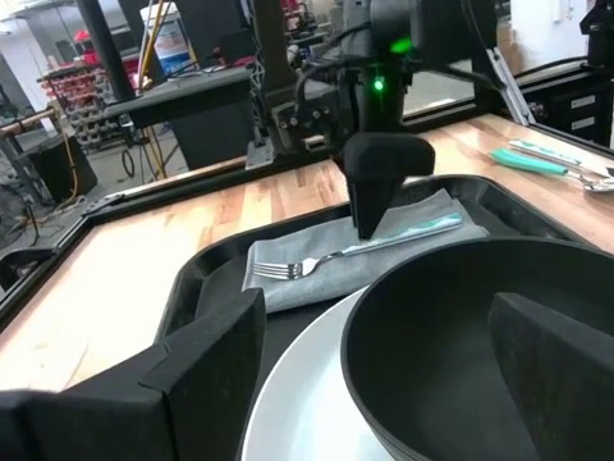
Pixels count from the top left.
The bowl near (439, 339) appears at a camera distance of 24.3 cm.
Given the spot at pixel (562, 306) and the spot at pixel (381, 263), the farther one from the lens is the spot at pixel (381, 263).
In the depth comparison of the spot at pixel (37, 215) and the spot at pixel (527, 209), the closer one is the spot at pixel (527, 209).
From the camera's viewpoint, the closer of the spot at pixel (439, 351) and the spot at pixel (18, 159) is the spot at pixel (439, 351).
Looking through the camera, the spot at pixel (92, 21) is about 96.6 cm away.
